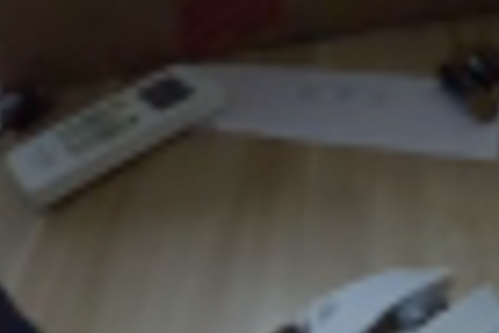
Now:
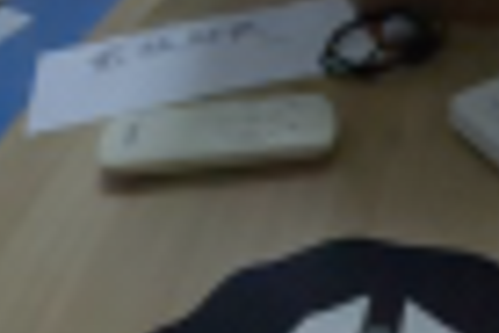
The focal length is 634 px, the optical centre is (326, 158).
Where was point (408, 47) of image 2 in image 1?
[14, 116]
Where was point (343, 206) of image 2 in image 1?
out of view
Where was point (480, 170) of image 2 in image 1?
[26, 207]
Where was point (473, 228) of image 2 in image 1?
out of view
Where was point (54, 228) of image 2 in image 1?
out of view
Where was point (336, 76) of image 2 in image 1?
out of view
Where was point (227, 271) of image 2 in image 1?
out of view
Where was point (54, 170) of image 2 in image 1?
out of view
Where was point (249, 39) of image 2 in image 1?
out of view
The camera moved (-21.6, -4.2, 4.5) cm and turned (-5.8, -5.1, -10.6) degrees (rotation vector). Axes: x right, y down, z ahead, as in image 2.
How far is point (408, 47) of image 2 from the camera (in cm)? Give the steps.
Match in image 1: (14, 116)
Lens distortion: too large to triangulate
Depth by eye: about 36.8 cm
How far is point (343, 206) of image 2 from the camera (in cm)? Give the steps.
Match in image 1: out of view, so can't triangulate
Depth by eye: about 28.9 cm
